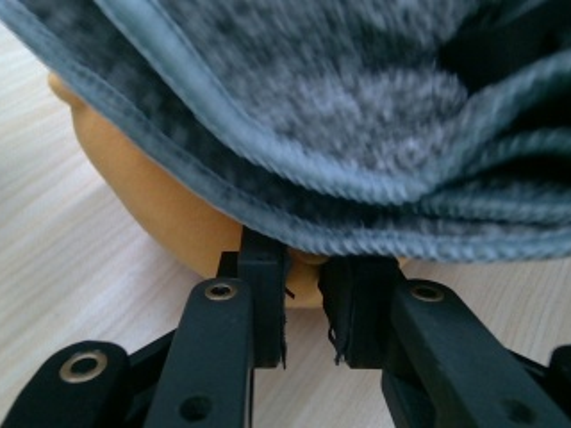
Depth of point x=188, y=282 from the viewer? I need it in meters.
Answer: It's about 0.162 meters away.
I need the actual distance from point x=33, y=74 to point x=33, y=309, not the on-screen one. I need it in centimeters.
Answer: 19.0 centimeters
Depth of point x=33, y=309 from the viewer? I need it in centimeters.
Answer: Maybe 14.9 centimeters.
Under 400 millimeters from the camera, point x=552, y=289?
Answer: Yep
